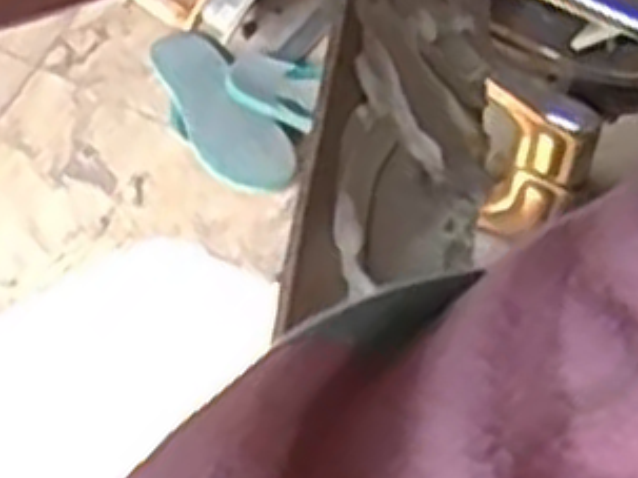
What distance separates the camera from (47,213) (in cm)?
169.7

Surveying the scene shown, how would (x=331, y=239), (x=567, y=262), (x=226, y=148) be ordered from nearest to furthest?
(x=567, y=262) < (x=331, y=239) < (x=226, y=148)

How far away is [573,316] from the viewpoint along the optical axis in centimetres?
15.8

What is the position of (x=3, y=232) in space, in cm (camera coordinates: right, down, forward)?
(-38.1, -0.8, 168.5)

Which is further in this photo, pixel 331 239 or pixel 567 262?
pixel 331 239

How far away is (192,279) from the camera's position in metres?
1.69

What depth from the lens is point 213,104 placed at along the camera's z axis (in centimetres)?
177.8

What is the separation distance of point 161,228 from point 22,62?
0.997 ft

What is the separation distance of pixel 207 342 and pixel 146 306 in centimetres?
8.4

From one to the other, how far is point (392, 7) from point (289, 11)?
1.44 metres

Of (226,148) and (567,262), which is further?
(226,148)

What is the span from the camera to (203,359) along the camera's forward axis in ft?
5.47

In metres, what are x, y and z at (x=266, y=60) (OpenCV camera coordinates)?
(-0.068, -0.228, 1.810)

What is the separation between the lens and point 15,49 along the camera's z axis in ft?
5.92

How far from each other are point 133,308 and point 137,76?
31.7 centimetres

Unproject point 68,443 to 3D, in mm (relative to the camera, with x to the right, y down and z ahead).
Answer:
(-292, 238, 1633)

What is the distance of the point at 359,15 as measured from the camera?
1.341ft

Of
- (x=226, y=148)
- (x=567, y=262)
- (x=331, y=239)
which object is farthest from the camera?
(x=226, y=148)

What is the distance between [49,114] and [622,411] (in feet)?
5.47

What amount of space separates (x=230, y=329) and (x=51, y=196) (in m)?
0.27

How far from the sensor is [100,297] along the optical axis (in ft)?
5.47

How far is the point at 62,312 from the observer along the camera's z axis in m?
1.66
